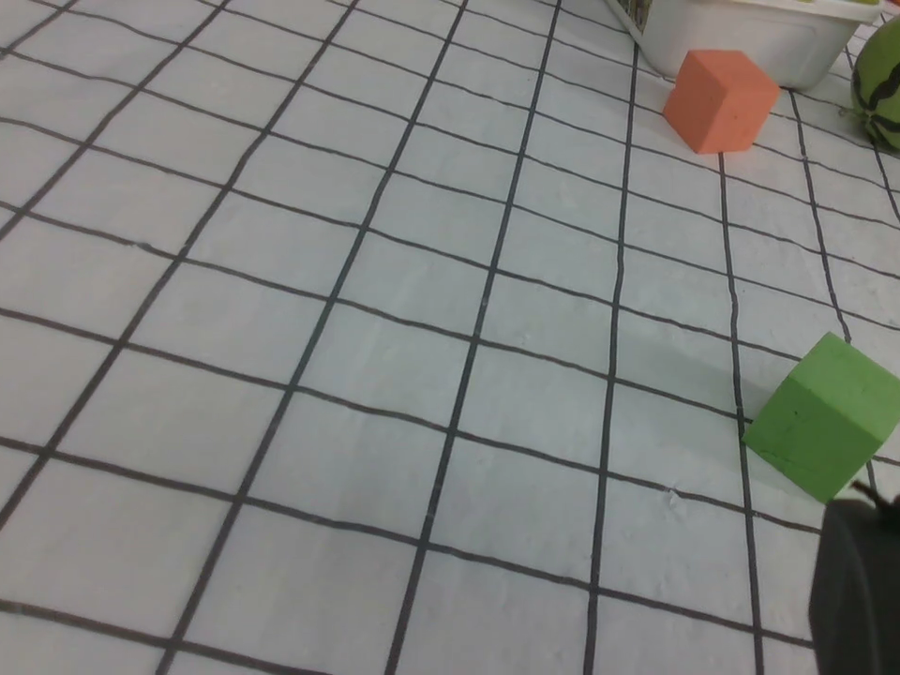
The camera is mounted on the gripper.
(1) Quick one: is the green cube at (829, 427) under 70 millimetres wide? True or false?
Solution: True
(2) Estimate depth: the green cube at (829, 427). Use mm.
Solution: 268
